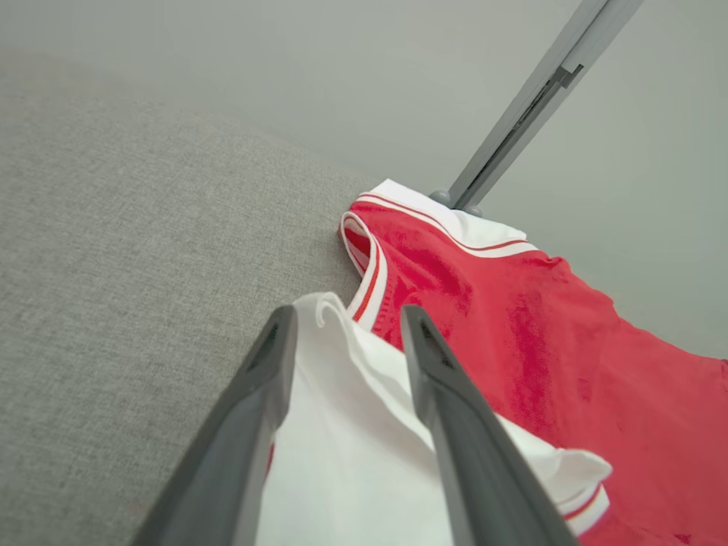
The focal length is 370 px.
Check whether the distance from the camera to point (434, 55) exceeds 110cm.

No

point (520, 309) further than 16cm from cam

Yes

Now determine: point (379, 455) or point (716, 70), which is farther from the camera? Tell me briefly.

Looks like point (716, 70).

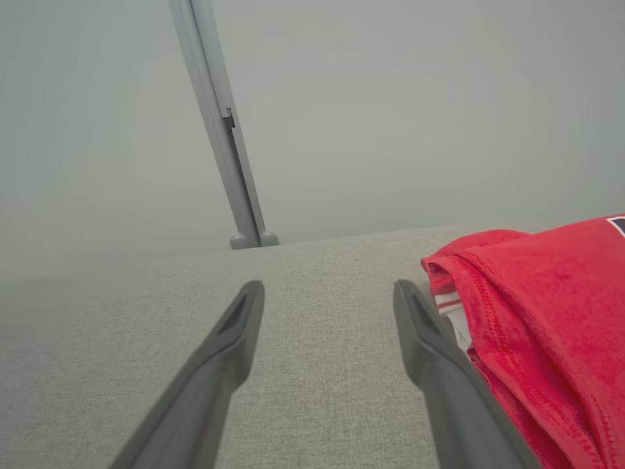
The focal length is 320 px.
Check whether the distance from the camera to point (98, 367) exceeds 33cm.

No

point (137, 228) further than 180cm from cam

No

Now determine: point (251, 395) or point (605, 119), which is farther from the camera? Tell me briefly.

Looks like point (605, 119).

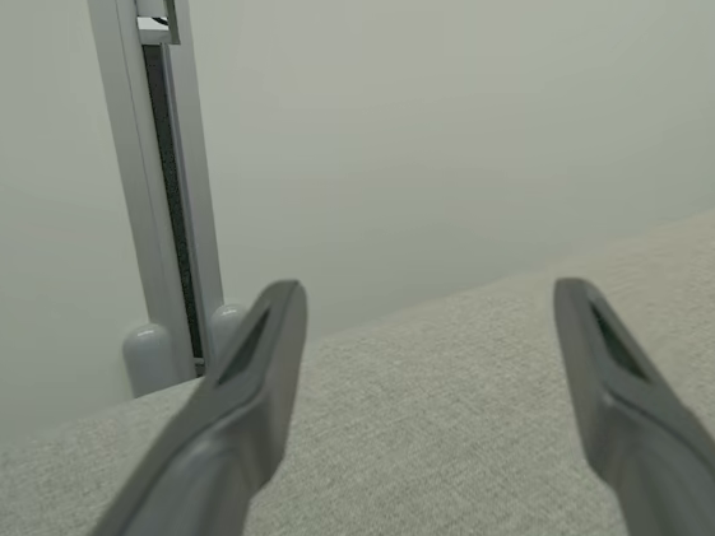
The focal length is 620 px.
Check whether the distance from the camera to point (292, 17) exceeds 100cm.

No

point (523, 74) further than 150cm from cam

No

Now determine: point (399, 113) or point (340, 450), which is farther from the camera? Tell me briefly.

Looks like point (399, 113).

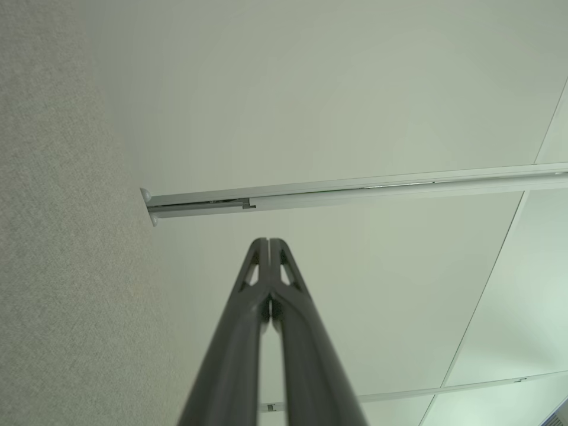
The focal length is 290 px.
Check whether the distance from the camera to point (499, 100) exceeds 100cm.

No

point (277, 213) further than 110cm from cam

No

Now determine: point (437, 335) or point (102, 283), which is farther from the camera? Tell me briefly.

Looks like point (437, 335).

